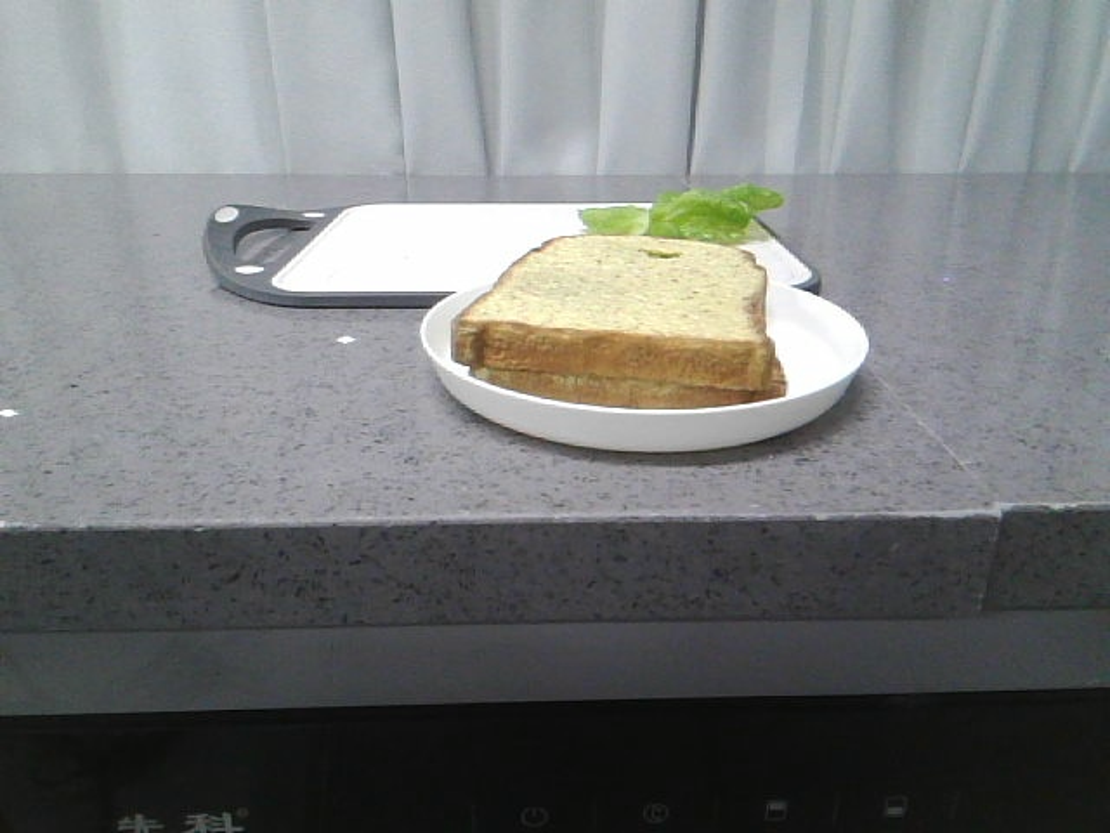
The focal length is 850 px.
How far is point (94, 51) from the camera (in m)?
0.814
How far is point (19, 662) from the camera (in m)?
0.300
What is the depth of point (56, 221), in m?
0.857
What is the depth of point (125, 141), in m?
0.841
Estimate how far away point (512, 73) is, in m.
0.806
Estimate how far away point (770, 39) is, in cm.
82.2
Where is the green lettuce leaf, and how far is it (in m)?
(718, 210), 0.542 m
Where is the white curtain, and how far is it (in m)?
(89, 87), 0.816 m
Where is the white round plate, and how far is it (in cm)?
(821, 347), 37.4 cm
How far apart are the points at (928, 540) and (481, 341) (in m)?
0.164
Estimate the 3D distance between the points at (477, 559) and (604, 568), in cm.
4.0
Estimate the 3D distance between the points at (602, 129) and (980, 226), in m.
0.398
